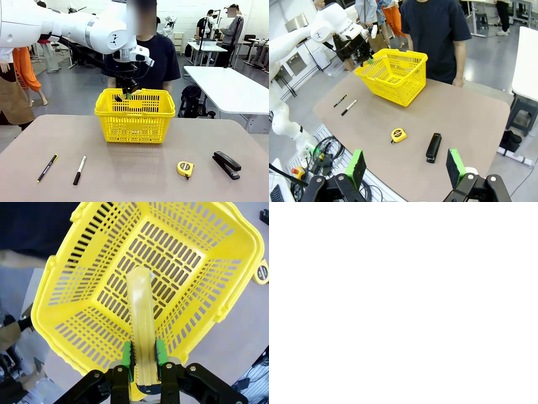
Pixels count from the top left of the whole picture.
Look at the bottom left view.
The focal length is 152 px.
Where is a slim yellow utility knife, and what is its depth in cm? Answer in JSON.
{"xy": [142, 328], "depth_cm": 13.4}
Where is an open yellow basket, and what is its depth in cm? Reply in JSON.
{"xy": [84, 328], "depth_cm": 32.1}
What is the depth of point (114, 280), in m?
0.393
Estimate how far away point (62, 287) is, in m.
0.273
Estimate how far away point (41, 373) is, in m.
1.766
